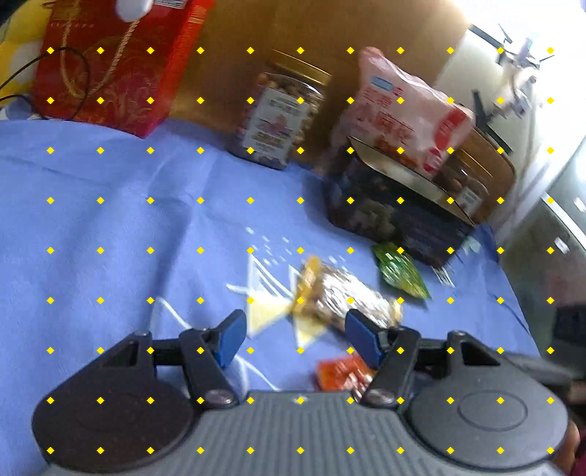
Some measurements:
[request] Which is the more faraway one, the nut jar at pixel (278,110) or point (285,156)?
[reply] point (285,156)
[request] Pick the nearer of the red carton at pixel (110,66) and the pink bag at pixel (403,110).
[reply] the red carton
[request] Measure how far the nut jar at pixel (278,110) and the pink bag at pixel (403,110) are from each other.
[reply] 192 mm
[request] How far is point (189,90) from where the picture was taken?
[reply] 341 mm
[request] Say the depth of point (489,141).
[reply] 457 mm
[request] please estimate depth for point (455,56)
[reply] 343 mm
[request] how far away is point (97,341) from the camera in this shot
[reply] 110 mm
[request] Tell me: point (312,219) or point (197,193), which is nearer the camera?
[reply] point (197,193)
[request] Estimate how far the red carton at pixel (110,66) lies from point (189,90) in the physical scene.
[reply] 156 mm
